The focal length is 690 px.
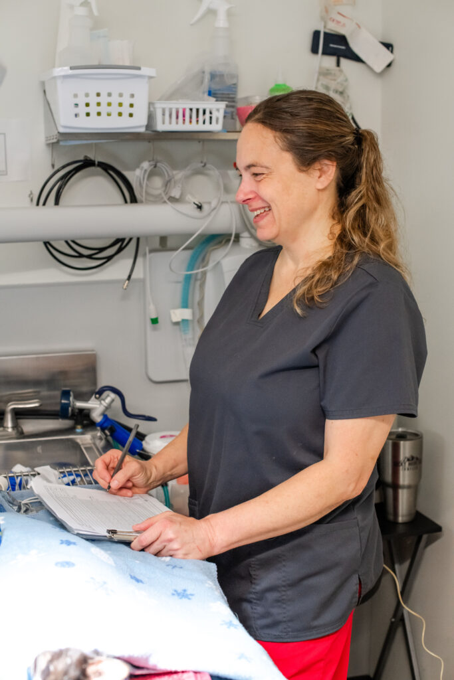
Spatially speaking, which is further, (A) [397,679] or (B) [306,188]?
(A) [397,679]

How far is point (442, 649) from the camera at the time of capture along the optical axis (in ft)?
6.17

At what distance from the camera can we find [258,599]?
121 cm

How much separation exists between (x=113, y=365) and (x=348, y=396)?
1.15 m

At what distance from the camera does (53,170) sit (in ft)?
6.36

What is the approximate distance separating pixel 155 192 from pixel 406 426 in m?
1.02

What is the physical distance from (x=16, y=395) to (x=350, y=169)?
1205mm

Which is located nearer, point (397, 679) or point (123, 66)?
point (123, 66)

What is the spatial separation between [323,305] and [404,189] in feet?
3.30

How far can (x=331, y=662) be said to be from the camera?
125cm

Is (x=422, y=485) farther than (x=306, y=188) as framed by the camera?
Yes

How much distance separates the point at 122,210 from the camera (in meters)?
1.79

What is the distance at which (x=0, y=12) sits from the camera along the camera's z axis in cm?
183

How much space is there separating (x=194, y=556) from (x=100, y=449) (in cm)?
90

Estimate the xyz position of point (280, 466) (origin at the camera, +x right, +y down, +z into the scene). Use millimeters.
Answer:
(90, 214, 1174)

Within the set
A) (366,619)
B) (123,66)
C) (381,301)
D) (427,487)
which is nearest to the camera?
(381,301)

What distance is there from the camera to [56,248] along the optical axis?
1970 mm

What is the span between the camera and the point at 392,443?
183 centimetres

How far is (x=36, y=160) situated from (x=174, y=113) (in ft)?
1.49

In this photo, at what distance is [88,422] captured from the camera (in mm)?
2002

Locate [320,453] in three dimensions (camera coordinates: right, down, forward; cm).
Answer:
(16, 19, 117)

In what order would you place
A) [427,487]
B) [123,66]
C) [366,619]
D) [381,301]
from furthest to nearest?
[366,619]
[427,487]
[123,66]
[381,301]

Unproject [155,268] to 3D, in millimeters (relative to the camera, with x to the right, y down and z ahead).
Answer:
(-212, -211, 2051)
